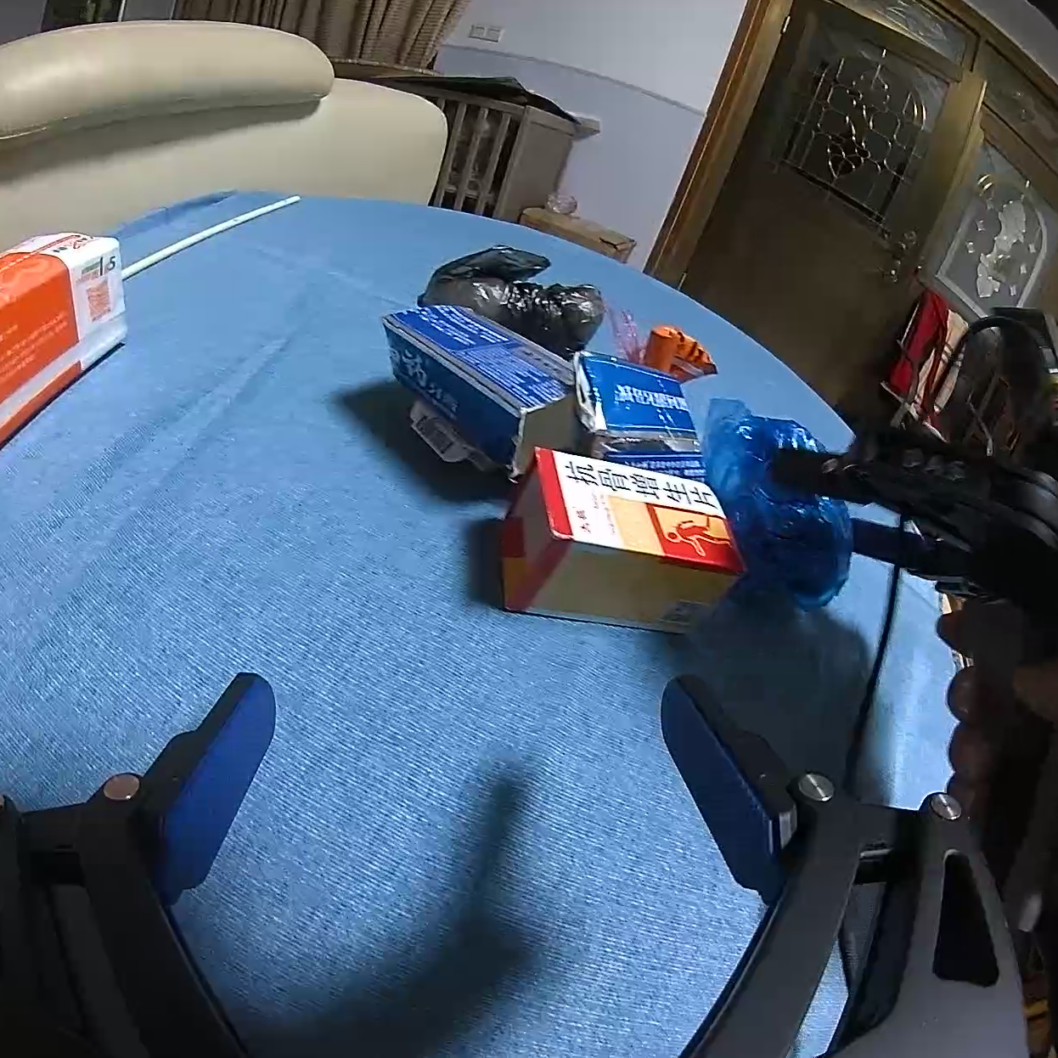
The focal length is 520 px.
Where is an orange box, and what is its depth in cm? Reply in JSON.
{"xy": [599, 542], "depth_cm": 16.2}
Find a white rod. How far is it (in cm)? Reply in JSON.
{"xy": [288, 201], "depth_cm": 50.3}
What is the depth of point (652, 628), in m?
0.200
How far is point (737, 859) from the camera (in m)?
0.066
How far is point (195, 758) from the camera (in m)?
0.075
